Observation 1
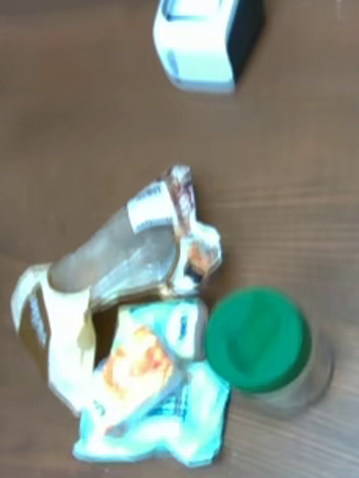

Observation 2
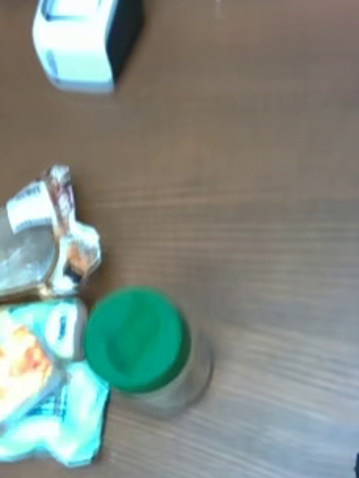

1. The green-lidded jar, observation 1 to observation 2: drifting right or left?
Left.
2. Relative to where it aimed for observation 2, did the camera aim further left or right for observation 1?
Left.
